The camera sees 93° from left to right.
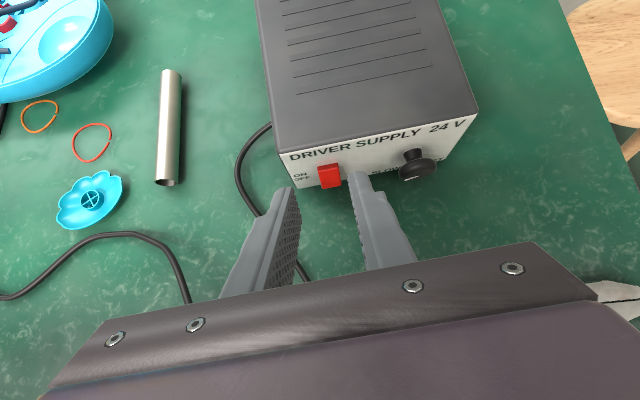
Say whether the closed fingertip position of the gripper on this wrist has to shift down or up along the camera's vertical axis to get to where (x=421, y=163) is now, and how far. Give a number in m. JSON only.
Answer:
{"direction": "up", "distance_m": 0.021}

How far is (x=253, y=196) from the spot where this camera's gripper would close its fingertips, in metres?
0.076

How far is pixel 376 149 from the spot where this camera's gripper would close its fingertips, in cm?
4.3

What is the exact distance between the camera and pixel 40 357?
221 millimetres

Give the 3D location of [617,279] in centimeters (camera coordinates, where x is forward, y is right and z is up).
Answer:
(19.9, 19.3, -5.2)

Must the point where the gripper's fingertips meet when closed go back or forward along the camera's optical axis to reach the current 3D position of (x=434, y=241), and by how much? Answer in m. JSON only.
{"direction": "forward", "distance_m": 0.031}

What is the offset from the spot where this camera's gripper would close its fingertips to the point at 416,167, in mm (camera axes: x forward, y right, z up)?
(0, 56, 18)

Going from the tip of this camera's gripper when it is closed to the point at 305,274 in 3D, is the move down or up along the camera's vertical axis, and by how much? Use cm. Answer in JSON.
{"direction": "down", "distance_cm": 5.4}

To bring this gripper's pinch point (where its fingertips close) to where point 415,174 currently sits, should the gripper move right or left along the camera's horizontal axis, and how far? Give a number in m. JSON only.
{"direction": "right", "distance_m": 0.058}

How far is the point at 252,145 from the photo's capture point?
9.92 inches

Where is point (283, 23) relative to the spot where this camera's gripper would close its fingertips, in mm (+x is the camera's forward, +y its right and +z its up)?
(9, -26, 111)

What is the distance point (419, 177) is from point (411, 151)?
1.9cm

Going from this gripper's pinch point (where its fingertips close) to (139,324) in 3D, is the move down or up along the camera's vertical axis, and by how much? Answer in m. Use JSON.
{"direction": "down", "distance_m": 0.033}

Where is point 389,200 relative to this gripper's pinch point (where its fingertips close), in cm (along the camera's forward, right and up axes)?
(4.2, 4.9, -0.2)

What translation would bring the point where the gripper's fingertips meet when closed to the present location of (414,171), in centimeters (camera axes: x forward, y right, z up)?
(0.2, 5.6, 1.6)

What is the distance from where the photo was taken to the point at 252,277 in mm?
102

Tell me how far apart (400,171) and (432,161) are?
0.78 inches

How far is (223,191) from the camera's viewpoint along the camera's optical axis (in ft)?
0.798

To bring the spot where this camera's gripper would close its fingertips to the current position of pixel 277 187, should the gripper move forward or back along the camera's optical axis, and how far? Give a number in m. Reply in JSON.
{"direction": "forward", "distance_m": 0.054}

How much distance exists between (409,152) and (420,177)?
0.062 ft
